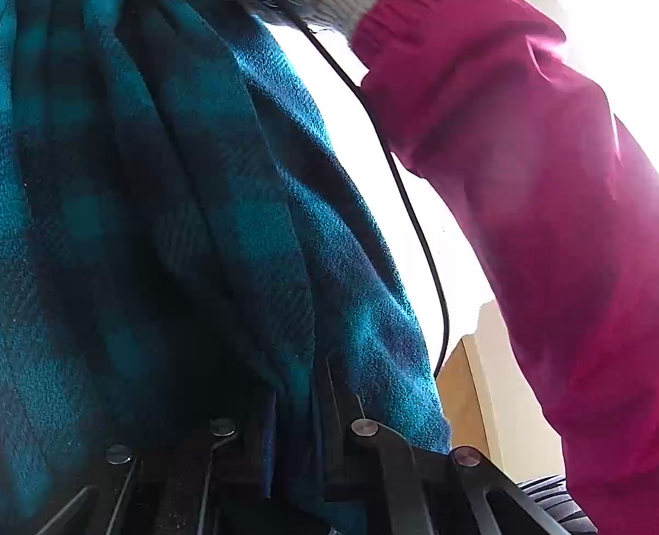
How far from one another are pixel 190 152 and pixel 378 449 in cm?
9.3

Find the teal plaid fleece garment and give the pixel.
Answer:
[82, 238]

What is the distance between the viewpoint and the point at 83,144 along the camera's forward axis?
8.3cm

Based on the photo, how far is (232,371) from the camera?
0.09m

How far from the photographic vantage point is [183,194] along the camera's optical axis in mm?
88

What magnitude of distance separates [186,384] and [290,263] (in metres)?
0.05

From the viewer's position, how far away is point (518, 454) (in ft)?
4.74

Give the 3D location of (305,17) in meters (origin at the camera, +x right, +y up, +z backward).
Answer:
(-0.007, 0.123, -0.132)

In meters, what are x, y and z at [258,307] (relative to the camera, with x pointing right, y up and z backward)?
(-0.019, -0.011, -0.089)

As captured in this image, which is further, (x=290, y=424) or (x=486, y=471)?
(x=290, y=424)

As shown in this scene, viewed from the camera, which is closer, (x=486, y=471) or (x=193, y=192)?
(x=486, y=471)

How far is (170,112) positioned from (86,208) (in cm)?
4.0

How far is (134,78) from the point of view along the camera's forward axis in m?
0.08

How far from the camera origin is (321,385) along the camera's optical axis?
0.09 m

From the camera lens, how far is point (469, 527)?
4.4 centimetres

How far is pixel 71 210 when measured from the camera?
0.262 ft

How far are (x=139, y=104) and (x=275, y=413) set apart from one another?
100 mm
